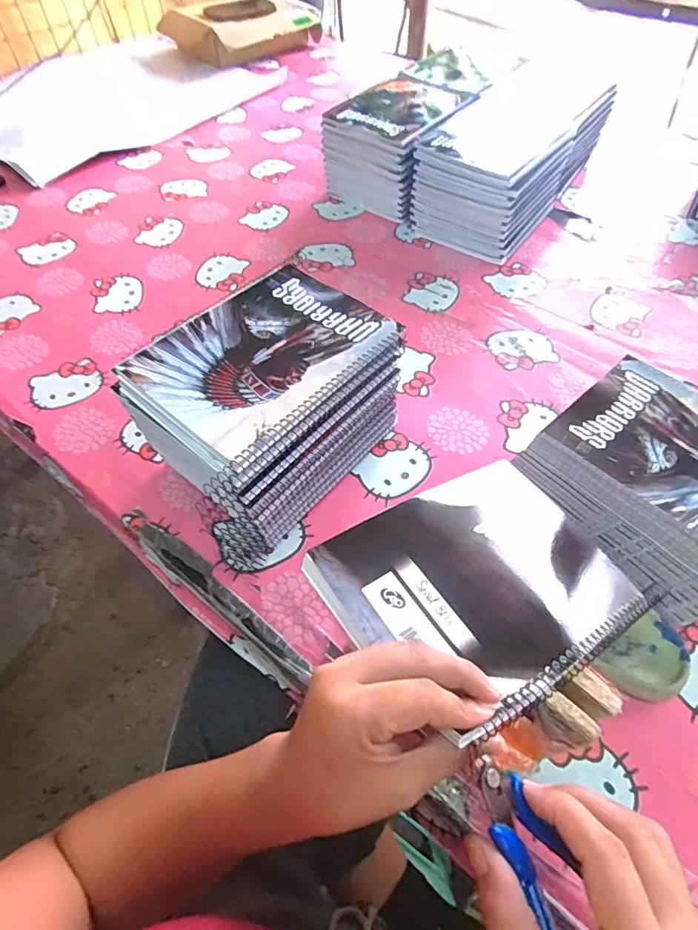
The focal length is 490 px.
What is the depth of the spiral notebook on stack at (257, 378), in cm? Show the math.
Endpoints: (160, 456), (347, 295)
Physical size ~ 21.0 cm
Size in pixels = sqrt((347 - 160)**2 + (456 - 295)**2) = 247 px
Depth = focal length * physical size / size in pixels = 490 * 21.0 / 247 = 41.7 cm
